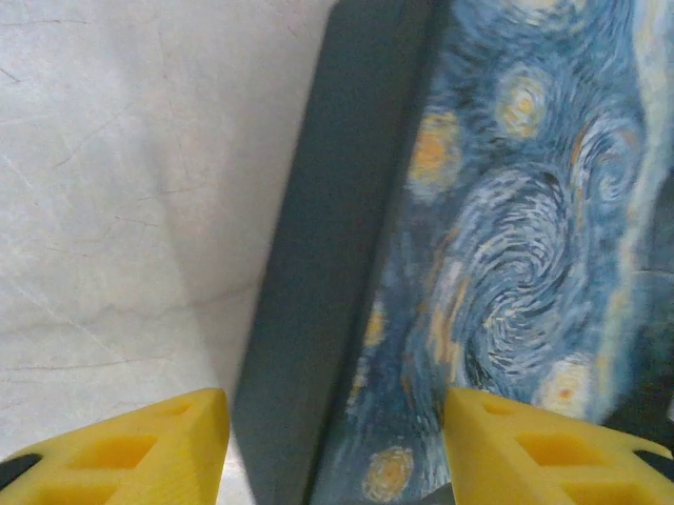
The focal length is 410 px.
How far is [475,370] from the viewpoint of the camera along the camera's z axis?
9.5 cm

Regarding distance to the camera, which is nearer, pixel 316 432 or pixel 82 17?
pixel 316 432

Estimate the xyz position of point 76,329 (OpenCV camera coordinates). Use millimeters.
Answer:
(-77, 23, 124)

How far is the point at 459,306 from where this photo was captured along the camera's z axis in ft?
0.290

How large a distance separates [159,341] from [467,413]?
101 millimetres

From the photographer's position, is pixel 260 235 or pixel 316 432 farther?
pixel 260 235

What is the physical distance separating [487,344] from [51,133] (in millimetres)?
127

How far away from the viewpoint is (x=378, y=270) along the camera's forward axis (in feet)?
0.254

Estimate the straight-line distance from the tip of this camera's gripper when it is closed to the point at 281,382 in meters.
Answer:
0.017

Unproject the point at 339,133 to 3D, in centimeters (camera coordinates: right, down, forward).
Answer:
(0.2, -3.1, 10.5)

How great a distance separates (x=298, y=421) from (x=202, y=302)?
0.216 ft

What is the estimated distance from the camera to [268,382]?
11.2cm

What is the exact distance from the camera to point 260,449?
4.16 inches

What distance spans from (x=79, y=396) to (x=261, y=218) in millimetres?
80

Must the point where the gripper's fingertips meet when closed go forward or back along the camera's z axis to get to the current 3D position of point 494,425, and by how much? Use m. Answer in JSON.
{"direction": "back", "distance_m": 0.022}

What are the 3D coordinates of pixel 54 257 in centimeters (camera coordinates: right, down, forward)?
(-8.0, 0.1, 11.9)

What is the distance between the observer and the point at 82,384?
0.128m

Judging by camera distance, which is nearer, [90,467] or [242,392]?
[90,467]

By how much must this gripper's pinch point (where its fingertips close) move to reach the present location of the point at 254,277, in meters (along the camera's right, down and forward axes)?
(-0.028, -0.027, 0.054)

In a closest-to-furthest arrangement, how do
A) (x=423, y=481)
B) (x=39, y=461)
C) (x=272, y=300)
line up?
(x=39, y=461) < (x=423, y=481) < (x=272, y=300)

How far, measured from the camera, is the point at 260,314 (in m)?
0.140

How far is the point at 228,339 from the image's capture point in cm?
14.6

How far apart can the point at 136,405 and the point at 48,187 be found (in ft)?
0.241

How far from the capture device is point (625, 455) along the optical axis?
0.061 meters

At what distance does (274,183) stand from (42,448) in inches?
3.94

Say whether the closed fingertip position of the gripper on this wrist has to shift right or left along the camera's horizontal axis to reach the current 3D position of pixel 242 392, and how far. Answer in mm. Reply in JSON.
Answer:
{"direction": "left", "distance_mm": 30}

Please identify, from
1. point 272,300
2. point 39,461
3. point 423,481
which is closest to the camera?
point 39,461
